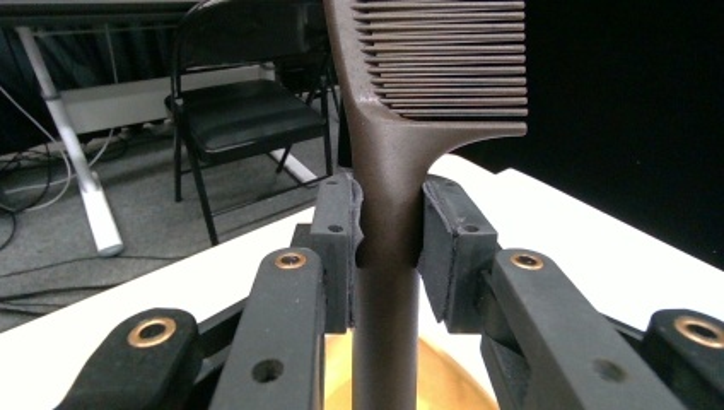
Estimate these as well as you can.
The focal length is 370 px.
Can you tell how far the brown comb at (388, 197) is from the camera?
a) 4.8 cm
b) 9.9 cm
c) 6.9 cm
b
Which of these is closer to the viewer: the spot at (127, 128) or the spot at (547, 207)?
a) the spot at (127, 128)
b) the spot at (547, 207)
b
Report the depth value at the spot at (4, 269).
a) 111.0 cm
b) 803.1 cm
c) 214.8 cm
d) 415.3 cm
a
Need depth of the spot at (683, 183) from the camera.
a) 45.0 cm
b) 84.9 cm
b
Say whether the spot at (519, 210) is located less than 22 cm from the camera that shot this.
a) No
b) Yes
a
Could you check if the spot at (595, 291) is closer to the camera than 50 cm?
a) No
b) Yes
b
In three-dimensional space, how far apart are the brown comb at (388, 197) and the spot at (256, 81)?
a) 96.6 cm
b) 135.6 cm
c) 68.8 cm
d) 190.5 cm
b
